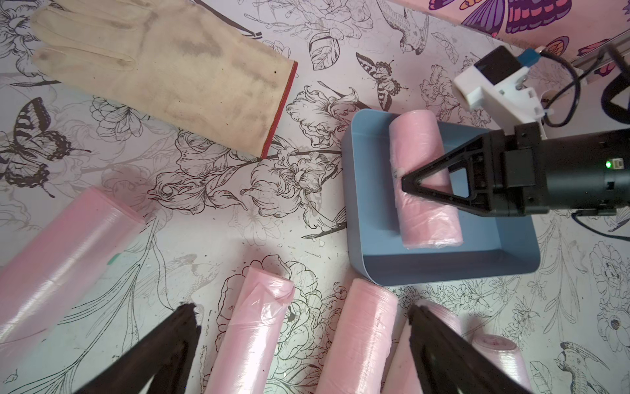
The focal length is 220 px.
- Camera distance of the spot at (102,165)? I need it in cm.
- Approximately 20.6 centimeters
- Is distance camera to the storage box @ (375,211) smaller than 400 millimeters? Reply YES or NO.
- YES
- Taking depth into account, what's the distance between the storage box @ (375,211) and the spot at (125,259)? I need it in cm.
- Approximately 26.1 centimeters
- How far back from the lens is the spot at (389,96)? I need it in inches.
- Approximately 12.8 inches
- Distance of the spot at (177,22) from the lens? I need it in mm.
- Approximately 235 millimeters
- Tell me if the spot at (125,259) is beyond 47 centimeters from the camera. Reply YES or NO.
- NO
